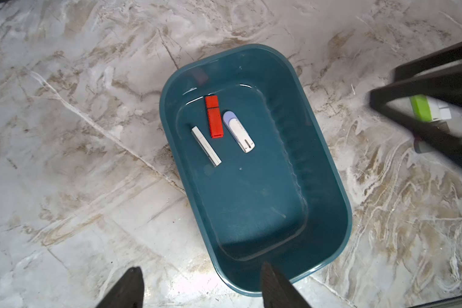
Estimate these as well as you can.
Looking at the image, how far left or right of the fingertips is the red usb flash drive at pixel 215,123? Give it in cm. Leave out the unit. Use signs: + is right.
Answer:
1.6
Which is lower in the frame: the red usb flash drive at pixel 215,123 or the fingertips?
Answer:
the fingertips
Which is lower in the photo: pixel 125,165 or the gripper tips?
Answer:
the gripper tips
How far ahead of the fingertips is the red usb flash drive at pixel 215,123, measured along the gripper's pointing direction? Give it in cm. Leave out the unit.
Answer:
20.1
